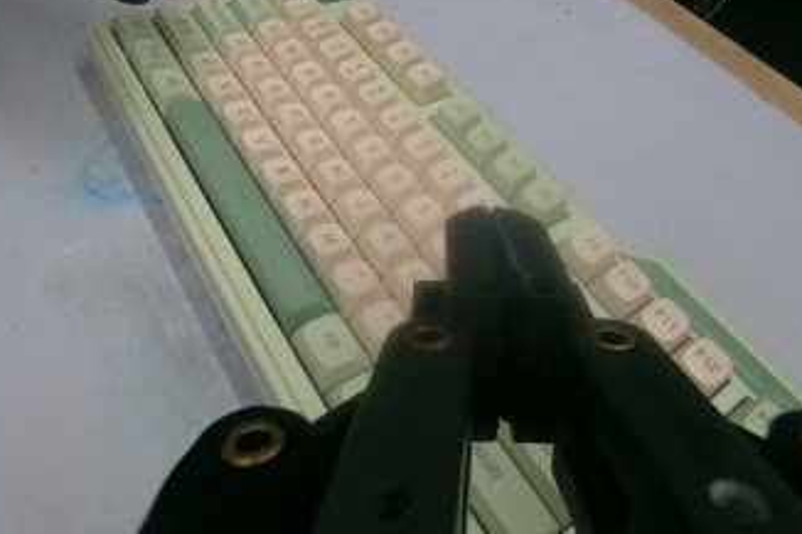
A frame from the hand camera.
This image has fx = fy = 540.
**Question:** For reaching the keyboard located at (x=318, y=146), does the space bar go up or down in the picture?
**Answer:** up

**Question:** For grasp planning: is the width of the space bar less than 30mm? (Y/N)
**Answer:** Y

